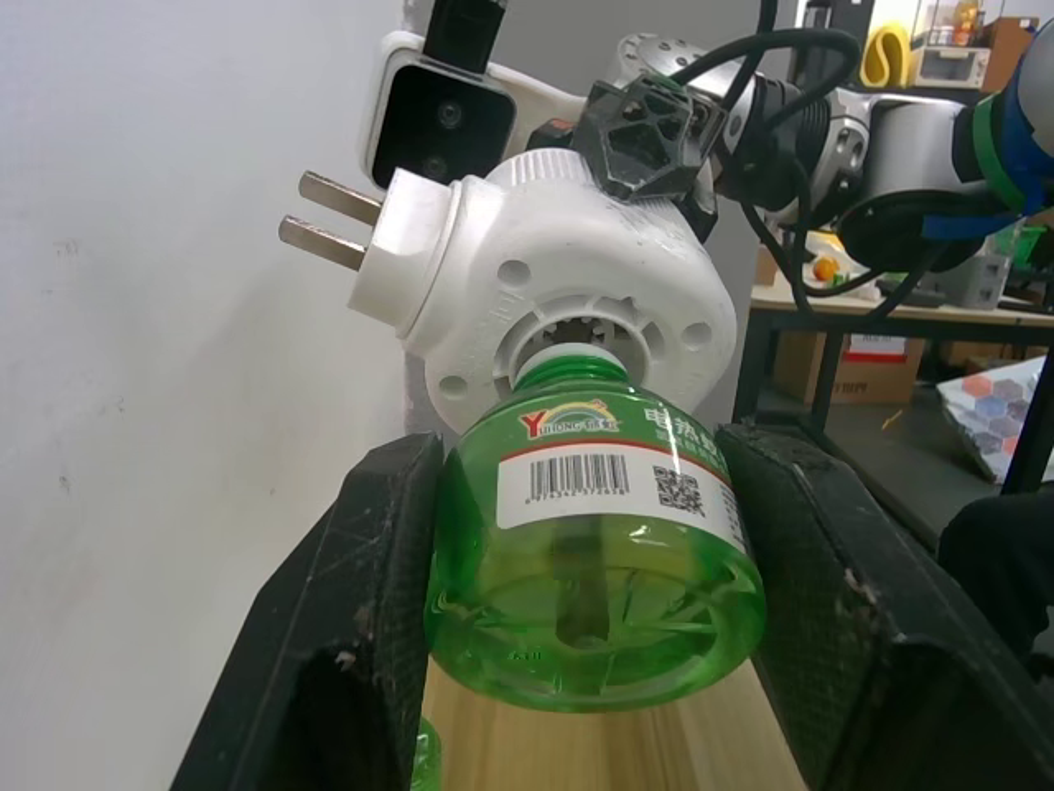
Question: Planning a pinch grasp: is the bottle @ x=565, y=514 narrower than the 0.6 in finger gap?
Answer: no

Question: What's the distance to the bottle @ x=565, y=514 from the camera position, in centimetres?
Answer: 6.7 cm

